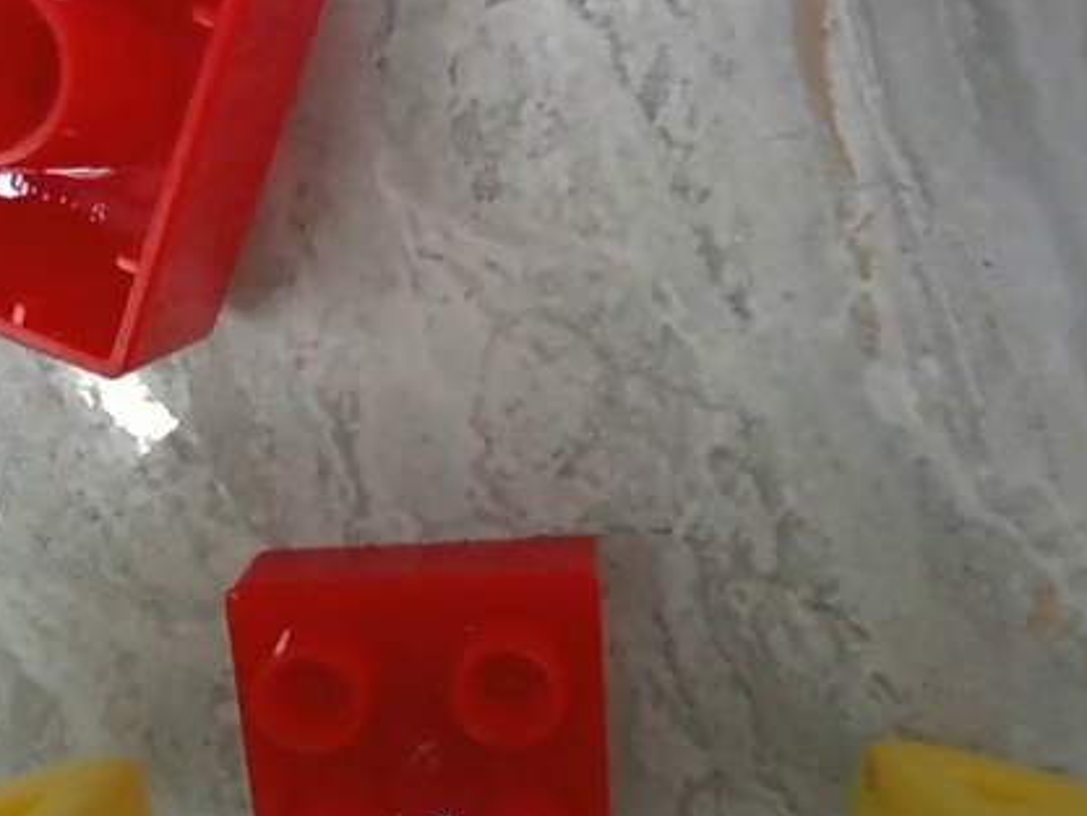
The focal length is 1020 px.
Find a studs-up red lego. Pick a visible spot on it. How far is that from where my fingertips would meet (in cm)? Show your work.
Where the fingertips would meet: at (500, 798), depth ≈ 9.3 cm
Studs-up red lego: at (420, 726), depth ≈ 8.7 cm
Forward = object depth − fingertip depth = 8.7 − 9.3 = -0.6 cm
Right of the fingertips ≈ -0.7 cm
Down from the fingertips ≈ -0.9 cm
Straight-line distance = √(forward² + right² + down²) = √((-0.6)² + (-0.7)² + (-0.9)²) = 1.3 cm
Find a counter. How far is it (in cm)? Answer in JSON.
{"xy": [903, 439], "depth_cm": 8.9}
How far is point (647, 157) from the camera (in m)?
0.09
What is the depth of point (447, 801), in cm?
8.8
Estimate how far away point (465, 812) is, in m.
0.09
